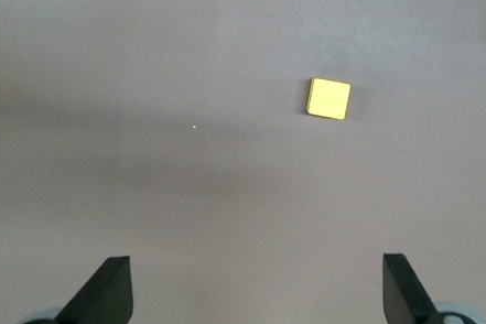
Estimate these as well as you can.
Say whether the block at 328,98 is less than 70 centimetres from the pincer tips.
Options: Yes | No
Yes
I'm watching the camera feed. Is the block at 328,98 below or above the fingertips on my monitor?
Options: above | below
above
